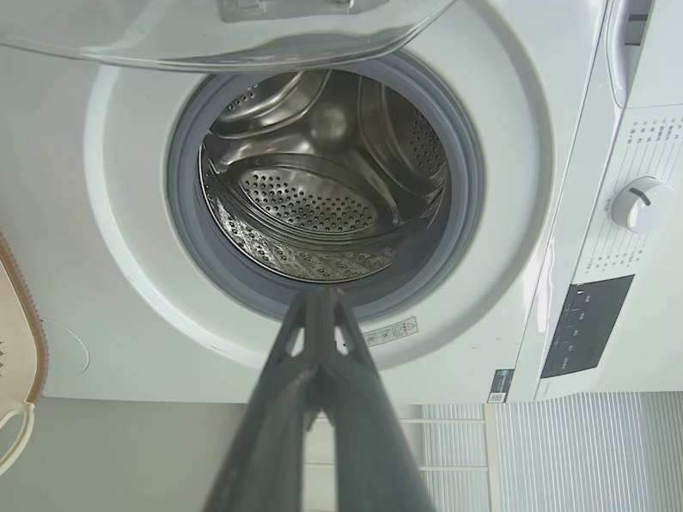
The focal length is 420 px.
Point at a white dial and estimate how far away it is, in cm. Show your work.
Pixel: (641, 204)
Edge pixels: (629, 229), (653, 179)
Size in pixels = √((653 - 629)² + (229 - 179)²) = 55 px
Physical size ≈ 5.6 cm
Distance from the camera = focal length · physical size / size in pixels = 420 · 5.6 / 55 = 42.8 cm
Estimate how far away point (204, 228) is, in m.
0.504
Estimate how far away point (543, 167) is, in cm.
43.1
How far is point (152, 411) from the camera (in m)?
0.642
